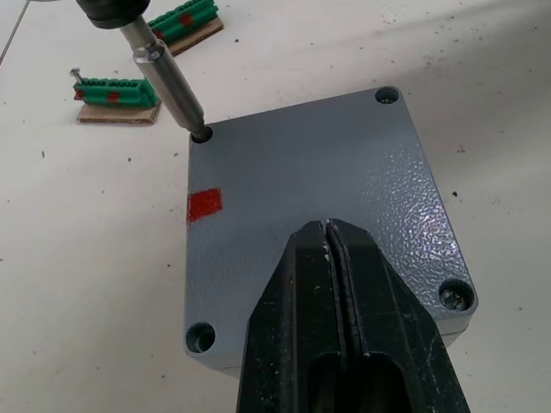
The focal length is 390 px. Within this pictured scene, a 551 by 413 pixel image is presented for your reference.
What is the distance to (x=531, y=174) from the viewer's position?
16.3 centimetres

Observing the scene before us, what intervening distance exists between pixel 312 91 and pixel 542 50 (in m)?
0.122

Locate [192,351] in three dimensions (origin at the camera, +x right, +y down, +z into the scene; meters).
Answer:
(-0.020, 0.034, 0.094)

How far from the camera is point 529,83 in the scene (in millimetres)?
189

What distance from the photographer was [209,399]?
0.140m

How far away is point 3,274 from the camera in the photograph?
18.6 centimetres

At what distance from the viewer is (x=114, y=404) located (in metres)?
0.146

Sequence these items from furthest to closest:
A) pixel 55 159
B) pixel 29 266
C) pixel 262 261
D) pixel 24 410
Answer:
1. pixel 55 159
2. pixel 29 266
3. pixel 24 410
4. pixel 262 261

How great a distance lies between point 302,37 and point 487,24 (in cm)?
10.6

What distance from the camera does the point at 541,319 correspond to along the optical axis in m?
0.133

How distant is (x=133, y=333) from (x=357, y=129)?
117mm

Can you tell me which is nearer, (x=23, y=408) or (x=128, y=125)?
(x=23, y=408)

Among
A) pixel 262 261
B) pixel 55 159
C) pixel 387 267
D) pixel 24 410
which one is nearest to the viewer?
pixel 387 267

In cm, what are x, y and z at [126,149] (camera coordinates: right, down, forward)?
(-8.1, -3.1, 21.5)

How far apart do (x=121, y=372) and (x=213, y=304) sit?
0.077 metres

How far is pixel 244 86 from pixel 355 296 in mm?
181

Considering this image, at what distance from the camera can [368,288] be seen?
0.068 m

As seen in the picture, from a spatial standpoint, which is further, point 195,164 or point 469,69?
point 469,69

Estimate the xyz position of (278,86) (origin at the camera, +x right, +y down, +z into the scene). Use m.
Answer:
(0.002, -0.067, 0.219)

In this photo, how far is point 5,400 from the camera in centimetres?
15.5

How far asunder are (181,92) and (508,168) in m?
0.139

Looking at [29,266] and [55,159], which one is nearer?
[29,266]

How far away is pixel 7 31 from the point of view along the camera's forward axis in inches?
12.00
